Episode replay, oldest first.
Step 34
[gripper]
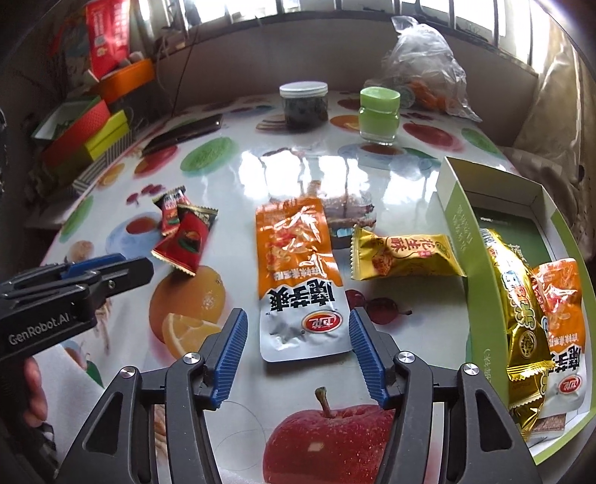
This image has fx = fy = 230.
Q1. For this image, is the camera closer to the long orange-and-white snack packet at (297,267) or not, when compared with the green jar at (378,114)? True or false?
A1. True

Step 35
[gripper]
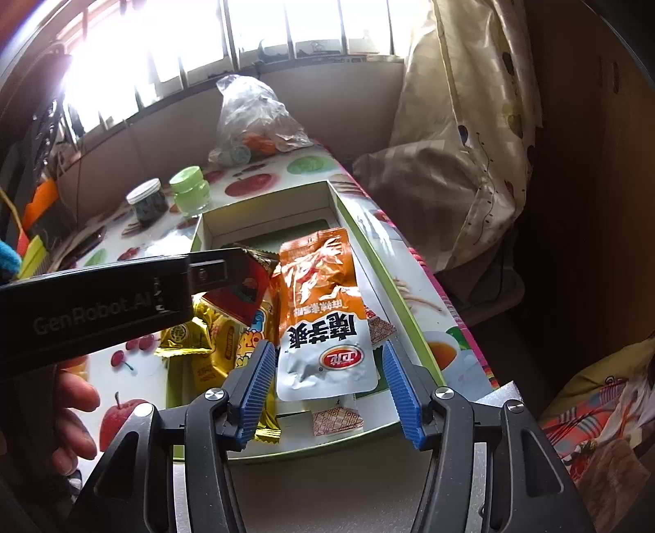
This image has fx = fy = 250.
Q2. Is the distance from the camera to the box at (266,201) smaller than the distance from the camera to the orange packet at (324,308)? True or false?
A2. False

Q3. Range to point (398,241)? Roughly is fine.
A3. 234 millimetres

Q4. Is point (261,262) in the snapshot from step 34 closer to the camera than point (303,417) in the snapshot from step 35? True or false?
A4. False

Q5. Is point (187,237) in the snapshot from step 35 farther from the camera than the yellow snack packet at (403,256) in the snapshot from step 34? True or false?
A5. True

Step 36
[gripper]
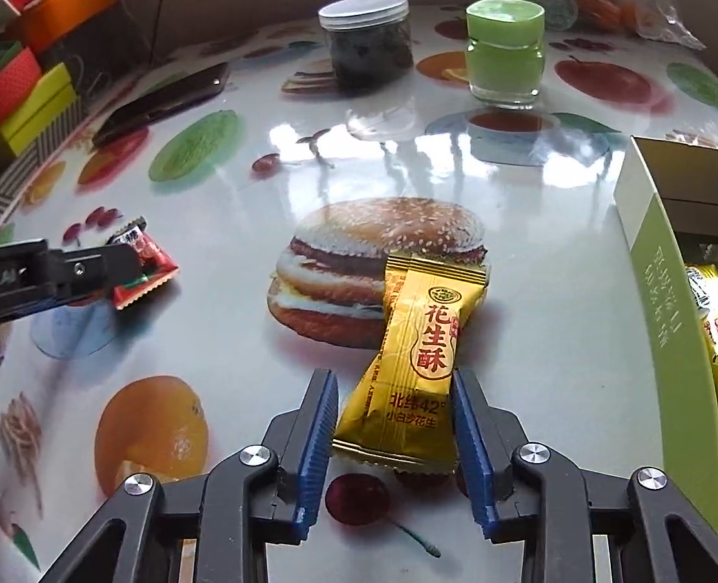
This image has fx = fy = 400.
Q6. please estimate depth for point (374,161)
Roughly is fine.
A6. 211 millimetres

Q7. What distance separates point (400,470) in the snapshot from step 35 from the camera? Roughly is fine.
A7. 95 millimetres

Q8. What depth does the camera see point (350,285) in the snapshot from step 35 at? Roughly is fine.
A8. 157 millimetres

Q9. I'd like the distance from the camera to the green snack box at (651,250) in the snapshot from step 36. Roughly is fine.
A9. 118 millimetres

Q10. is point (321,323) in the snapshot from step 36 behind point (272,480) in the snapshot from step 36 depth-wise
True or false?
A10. True

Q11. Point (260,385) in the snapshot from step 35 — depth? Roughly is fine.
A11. 92 millimetres

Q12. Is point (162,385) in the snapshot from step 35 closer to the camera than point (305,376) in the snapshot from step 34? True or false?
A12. False

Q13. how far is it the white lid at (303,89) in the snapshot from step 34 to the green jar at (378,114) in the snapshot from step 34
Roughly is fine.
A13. 107 millimetres

